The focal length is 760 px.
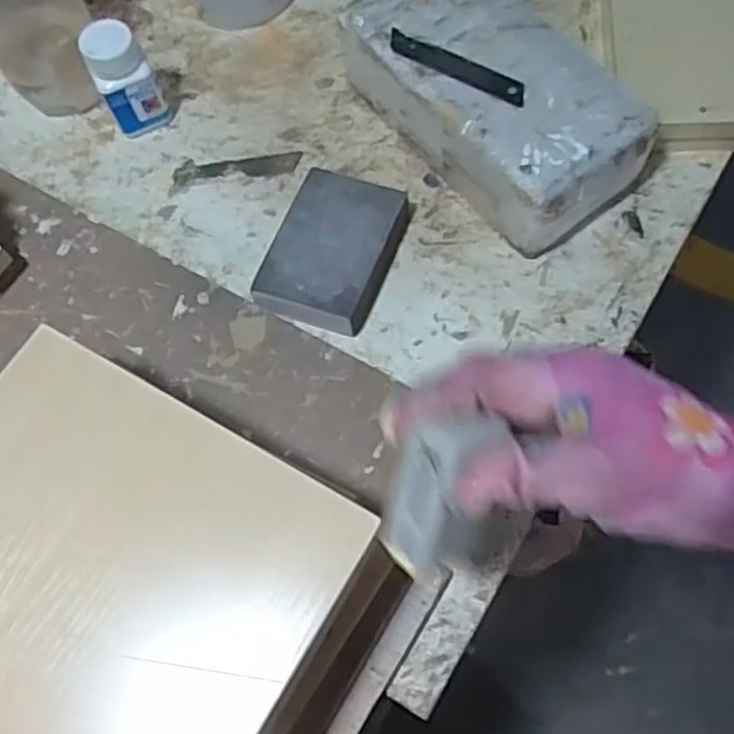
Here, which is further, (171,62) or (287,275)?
(171,62)

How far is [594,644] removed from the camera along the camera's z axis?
1201 mm

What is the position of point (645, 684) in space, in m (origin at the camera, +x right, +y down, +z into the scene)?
(0.434, 0.496, 1.180)

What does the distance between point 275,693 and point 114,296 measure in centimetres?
28.8

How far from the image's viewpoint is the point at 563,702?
118.3 centimetres

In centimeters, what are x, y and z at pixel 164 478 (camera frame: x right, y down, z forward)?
(-9.1, 5.0, 33.9)

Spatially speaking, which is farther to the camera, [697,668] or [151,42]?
[697,668]

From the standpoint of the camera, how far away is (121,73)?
51.7 centimetres

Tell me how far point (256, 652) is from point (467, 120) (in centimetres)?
32.3

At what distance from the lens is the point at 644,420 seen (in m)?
0.263

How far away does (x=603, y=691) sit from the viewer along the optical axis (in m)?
1.187

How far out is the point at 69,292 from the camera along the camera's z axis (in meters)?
0.494

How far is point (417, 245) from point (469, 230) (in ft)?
0.121

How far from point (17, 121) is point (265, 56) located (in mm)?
195

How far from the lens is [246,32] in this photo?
59.1cm

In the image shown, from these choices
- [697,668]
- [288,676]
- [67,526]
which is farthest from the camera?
[697,668]

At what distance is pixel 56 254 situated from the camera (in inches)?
19.93

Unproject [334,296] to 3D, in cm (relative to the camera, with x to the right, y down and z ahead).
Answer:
(-2.0, -4.3, 46.1)

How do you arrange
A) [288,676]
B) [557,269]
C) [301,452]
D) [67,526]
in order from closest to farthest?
[288,676]
[67,526]
[301,452]
[557,269]

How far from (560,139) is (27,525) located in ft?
1.152

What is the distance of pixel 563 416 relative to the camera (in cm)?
27.1

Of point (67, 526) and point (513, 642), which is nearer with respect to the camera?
point (67, 526)

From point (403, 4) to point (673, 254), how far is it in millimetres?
240
